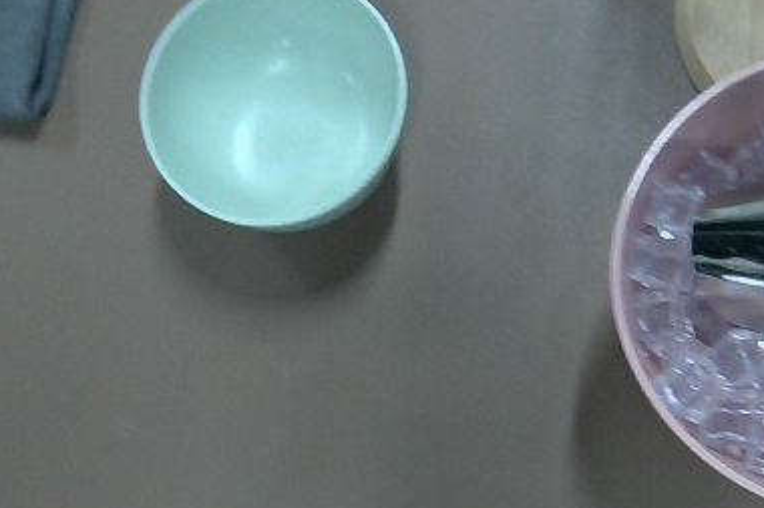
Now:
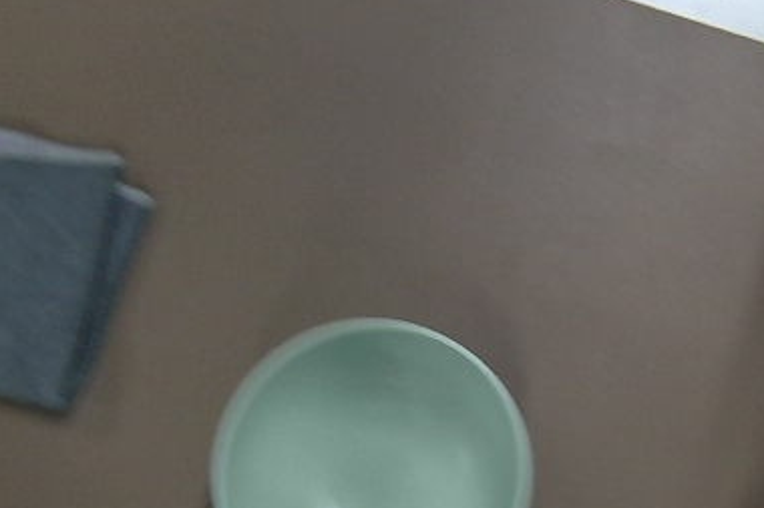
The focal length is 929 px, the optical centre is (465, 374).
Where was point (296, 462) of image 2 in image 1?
[208, 111]
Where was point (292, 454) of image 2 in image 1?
[204, 104]
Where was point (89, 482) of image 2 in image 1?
[49, 177]
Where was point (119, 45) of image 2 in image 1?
out of view
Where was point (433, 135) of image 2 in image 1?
out of view
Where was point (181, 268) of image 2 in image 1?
out of view
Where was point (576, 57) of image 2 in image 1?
out of view
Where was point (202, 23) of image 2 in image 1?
out of view
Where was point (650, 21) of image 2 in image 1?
out of view
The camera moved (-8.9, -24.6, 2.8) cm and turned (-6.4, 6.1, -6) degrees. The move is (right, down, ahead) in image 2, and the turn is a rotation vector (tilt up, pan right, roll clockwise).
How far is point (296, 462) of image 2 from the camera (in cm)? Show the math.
Same point in image 1: (208, 111)
Lens distortion: small
Corrected for the turn = (208, 111) rotated by (6.4, -6.1, 6) degrees = (122, -50)
Disparity in y = -50 − 462 = -512 px
Pixels from centre = -50 − 374 = -424 px
Depth = (focal length × move down − pixels from centre × move ahead) ÷ disparity = (929 × (-24.6) − (-424) × 2.8) ÷ (-512) = (-22853.4 − (-1187.2)) ÷ (-512) = -21666.2 ÷ (-512) = 42.3 cm
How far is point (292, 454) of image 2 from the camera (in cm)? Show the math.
Same point in image 1: (204, 104)
Lens distortion: small
Corrected for the turn = (204, 104) rotated by (6.4, -6.1, 6) degrees = (118, -59)
Disparity in y = -59 − 454 = -513 px
Pixels from centre = -59 − 374 = -433 px
Depth = (focal length × move down − pixels from centre × move ahead) ÷ disparity = (929 × (-24.6) − (-433) × 2.8) ÷ (-513) = (-22853.4 − (-1212.4)) ÷ (-513) = -21641 ÷ (-513) = 42.2 cm
